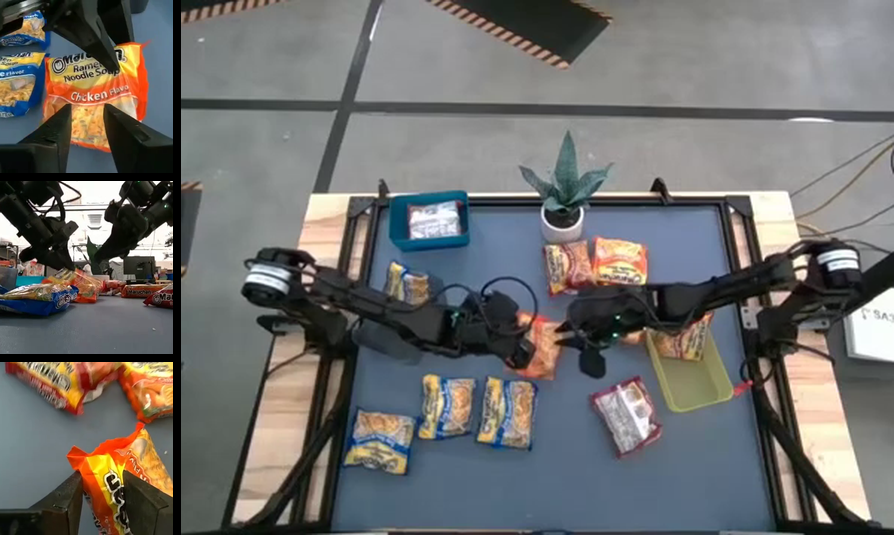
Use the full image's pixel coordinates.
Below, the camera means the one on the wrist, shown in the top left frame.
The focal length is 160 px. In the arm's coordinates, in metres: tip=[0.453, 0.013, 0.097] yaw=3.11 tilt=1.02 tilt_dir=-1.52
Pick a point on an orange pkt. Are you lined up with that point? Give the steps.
Orange pkt: pixel (91, 95)
Where the gripper would land if lowered straight down: (93, 139)
Gap right in the image: about 0.001 m
Gap up in the image: about 0.037 m
Image right, in the arm's axes = (cos(yaw), sin(yaw)) = (cos(3.11), sin(3.11)) = (-1.000, 0.032)
Image up, in the arm's axes = (-sin(yaw), cos(yaw)) = (-0.032, -1.000)
Move = gap right * image right + gap up * image up = 0.001 * (-1.000, 0.032) + 0.037 * (-0.032, -1.000) = (-0.002, -0.037) m
Target = tip + move = (0.453, 0.013) + (-0.002, -0.037) = (0.451, -0.024) m
Distance to move = sqrt((-0.002)^2 + (-0.037)^2) = 0.037 m
Lined up (within 0.02 m)? 0.037 >= 0.02, so no
